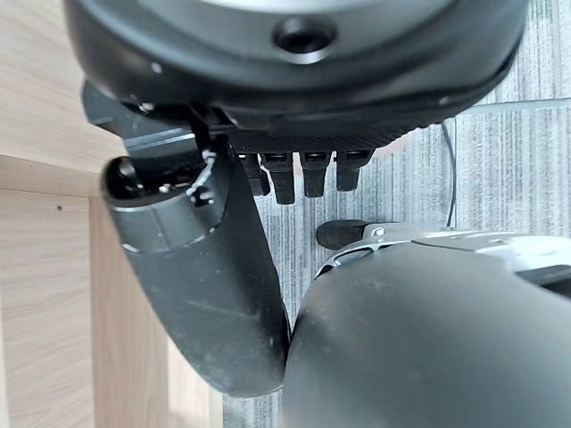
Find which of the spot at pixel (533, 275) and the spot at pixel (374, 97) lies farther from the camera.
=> The spot at pixel (533, 275) is further.
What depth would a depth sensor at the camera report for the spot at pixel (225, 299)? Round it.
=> Estimated at 7 cm.
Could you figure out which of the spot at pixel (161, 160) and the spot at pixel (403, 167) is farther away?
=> The spot at pixel (403, 167) is further away.
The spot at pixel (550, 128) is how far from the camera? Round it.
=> The depth is 49 cm.
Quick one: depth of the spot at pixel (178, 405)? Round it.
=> Looks like 58 cm.
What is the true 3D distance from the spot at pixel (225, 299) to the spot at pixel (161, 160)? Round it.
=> approx 4 cm
